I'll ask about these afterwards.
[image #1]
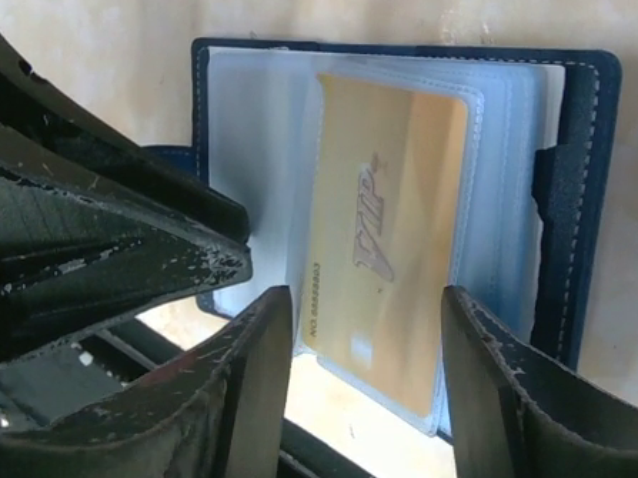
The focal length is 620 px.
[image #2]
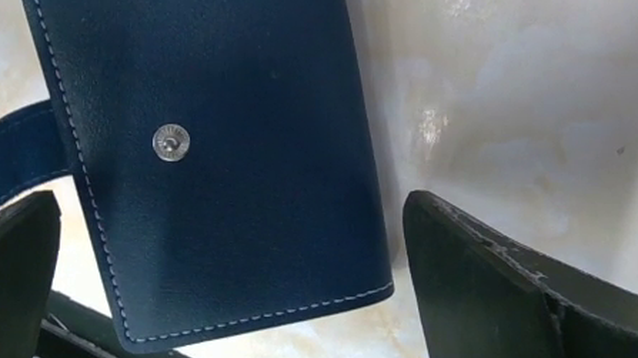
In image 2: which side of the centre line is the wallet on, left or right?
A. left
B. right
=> A
